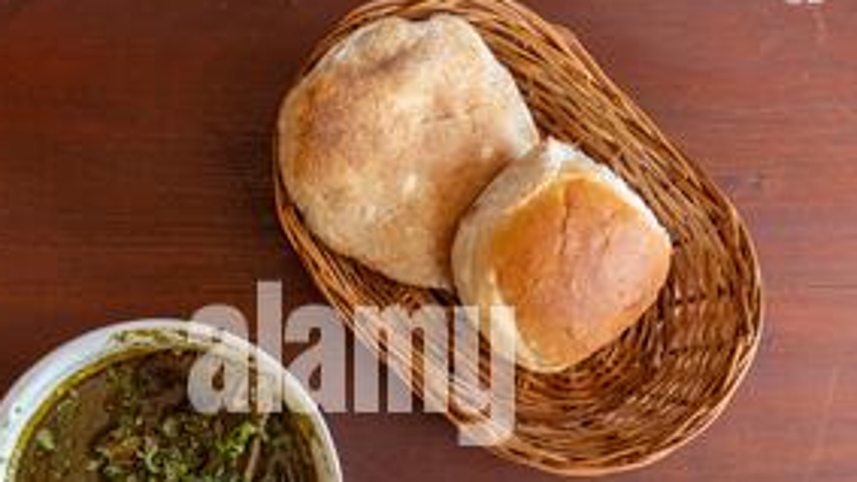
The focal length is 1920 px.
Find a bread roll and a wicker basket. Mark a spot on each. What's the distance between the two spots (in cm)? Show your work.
Bread roll: pixel (401, 140), depth: about 77.0 cm
Wicker basket: pixel (664, 341), depth: about 81.7 cm
Offset in the image plane: about 13.8 cm
Depth offset = 81.7 - 77.0 = 4.7 cm
Distance = sqrt(offset in the image plane^2 + depth offset^2) = sqrt(13.8^2 + 4.7^2) = 14.6 cm
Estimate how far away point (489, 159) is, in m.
0.780
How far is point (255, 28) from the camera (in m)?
0.833
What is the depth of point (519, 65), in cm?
80.9
